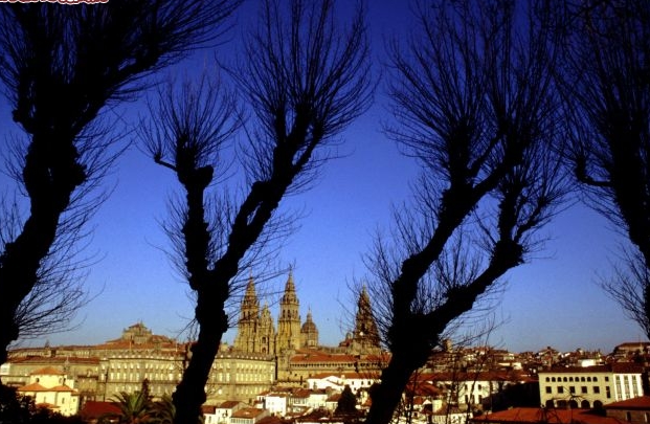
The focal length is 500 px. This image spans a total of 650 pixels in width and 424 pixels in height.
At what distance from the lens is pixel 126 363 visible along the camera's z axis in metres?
75.5

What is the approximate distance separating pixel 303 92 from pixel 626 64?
4.75 metres

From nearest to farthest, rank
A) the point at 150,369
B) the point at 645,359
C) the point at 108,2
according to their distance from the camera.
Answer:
the point at 108,2, the point at 645,359, the point at 150,369

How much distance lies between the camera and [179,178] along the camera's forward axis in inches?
310

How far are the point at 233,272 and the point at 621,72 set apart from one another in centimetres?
633

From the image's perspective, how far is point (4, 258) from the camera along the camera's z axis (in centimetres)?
642

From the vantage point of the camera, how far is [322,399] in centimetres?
6630

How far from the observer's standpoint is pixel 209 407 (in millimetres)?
54883

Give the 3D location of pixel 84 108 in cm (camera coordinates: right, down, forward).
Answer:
(-306, -132, 645)

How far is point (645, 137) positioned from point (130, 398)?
1332 centimetres

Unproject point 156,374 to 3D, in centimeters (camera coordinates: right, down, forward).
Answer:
(-2446, 2354, 7340)

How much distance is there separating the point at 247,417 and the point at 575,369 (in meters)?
37.9

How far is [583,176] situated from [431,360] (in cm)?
447

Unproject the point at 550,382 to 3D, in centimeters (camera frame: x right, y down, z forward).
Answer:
(2563, 1942, 5715)

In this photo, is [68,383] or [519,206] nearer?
[519,206]

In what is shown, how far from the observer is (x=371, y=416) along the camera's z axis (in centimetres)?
656

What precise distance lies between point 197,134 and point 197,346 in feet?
11.2

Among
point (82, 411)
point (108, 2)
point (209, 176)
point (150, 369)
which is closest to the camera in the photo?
point (108, 2)

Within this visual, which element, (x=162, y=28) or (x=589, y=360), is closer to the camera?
(x=162, y=28)

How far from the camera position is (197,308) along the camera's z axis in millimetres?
6816

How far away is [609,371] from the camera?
55.9m

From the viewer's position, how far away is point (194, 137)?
26.7 ft

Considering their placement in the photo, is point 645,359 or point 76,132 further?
point 645,359
